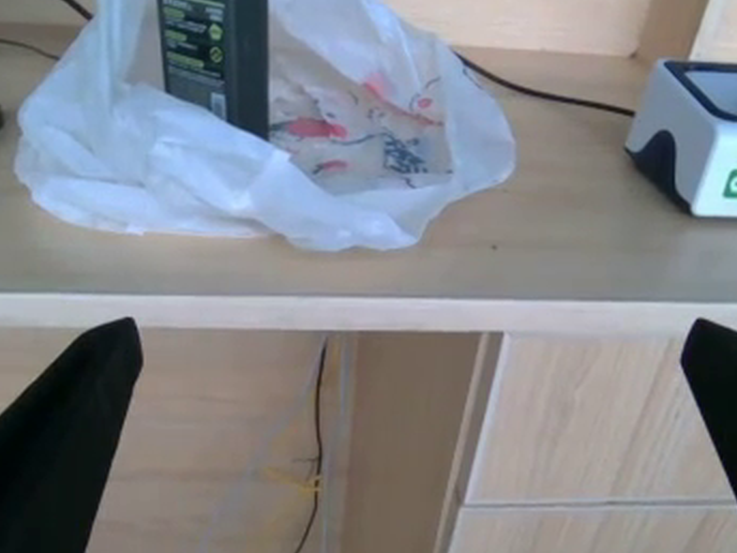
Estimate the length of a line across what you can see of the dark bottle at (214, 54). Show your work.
True size ≈ 6.6 cm
Edges: (164, 57), (267, 52)
Size in pixels = √((267 − 164)² + (57 − 52)²) = 103 px
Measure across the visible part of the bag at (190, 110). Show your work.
True size ≈ 30.2 cm
Edges: (20, 110), (500, 110)
Size in pixels = 500 − 20 = 480 px
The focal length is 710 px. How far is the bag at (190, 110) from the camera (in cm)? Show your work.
Distance from the camera = focal length × true size ÷ size in pixels = 710 × 30.2 ÷ 480 = 44.7 cm
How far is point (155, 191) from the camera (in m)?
0.345
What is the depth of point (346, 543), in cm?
101.0
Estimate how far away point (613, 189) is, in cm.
46.7
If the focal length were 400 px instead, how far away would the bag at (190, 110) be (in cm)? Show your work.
Distance from the camera = focal length × true size ÷ size in pixels = 400 × 30.2 ÷ 480 = 25.2 cm
